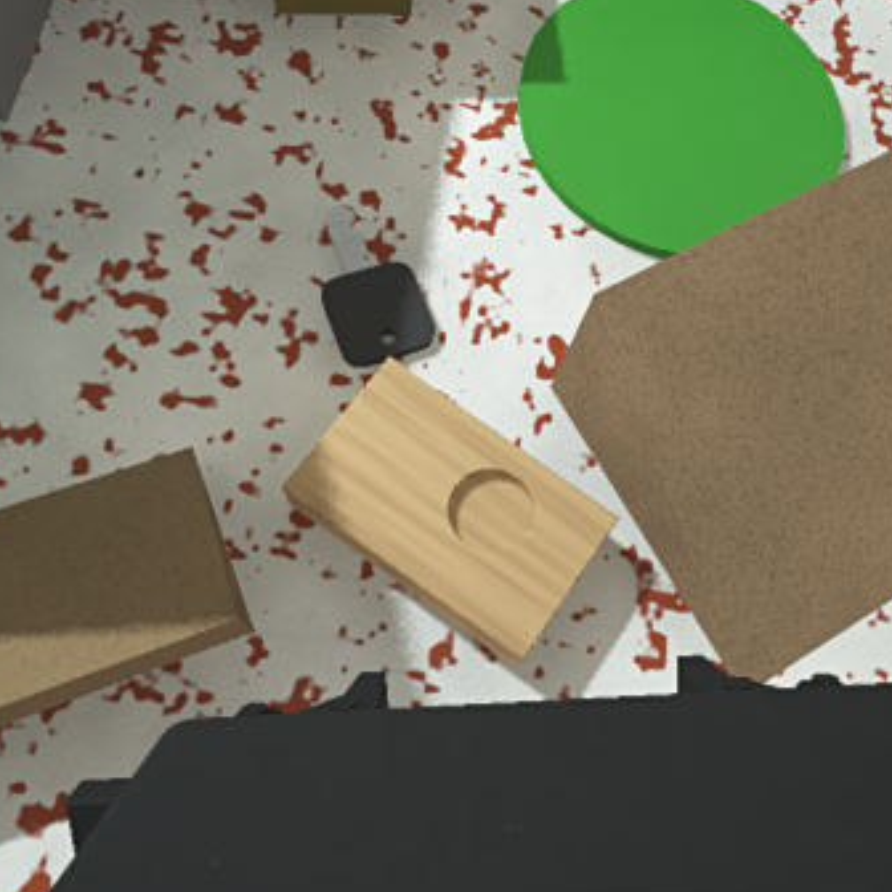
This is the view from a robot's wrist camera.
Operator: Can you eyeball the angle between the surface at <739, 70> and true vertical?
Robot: Roughly 90°
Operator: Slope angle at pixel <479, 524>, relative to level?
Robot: Roughly 0°
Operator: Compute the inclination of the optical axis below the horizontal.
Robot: Roughly 70°
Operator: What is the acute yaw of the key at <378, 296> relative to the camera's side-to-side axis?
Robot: Roughly 69°
